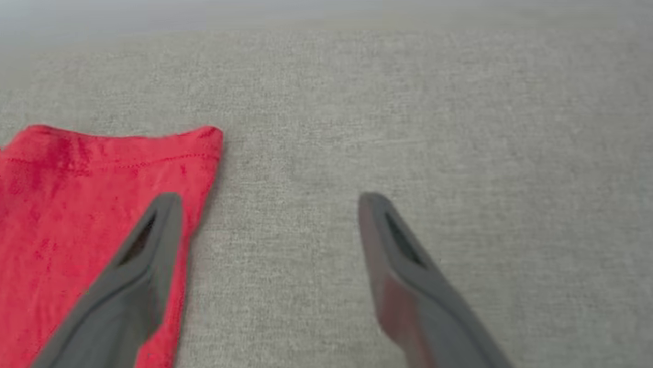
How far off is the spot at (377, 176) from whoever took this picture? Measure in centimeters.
21.9 cm
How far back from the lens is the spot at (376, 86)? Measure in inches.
9.8 in
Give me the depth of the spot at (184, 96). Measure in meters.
0.256 m
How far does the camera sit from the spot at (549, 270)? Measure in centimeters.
19.5 cm
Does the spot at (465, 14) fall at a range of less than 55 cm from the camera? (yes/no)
yes
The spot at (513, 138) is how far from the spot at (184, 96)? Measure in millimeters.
176 mm
